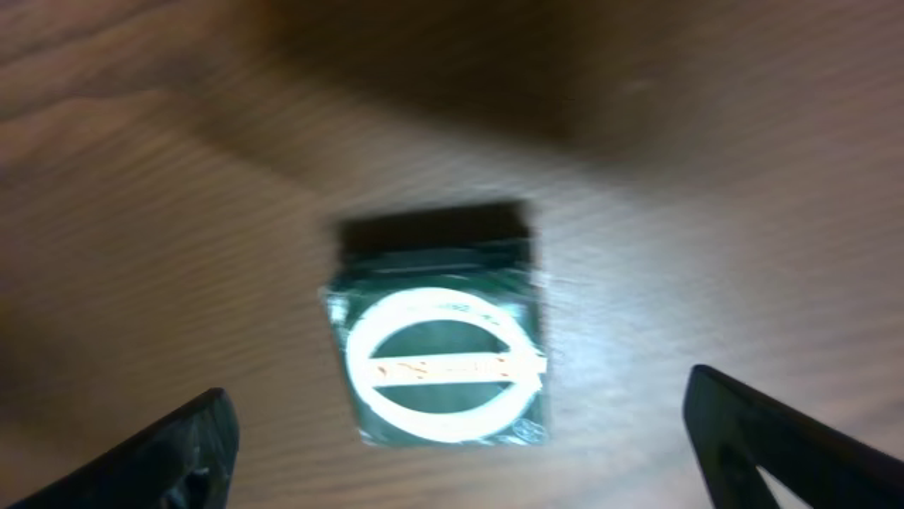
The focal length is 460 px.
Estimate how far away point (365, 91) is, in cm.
13.8
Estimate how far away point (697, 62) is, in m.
0.124
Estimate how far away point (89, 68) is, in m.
0.145
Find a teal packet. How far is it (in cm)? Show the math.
Pixel: (431, 306)
Edge pixels: (341, 358), (539, 337)
Apparent size = √((539 − 341)² + (358 − 337)²) = 199 px
Actual size ≈ 6.1 cm
Distance = focal length × actual size / apparent size = 460 × 6.1 / 199 = 14.1 cm
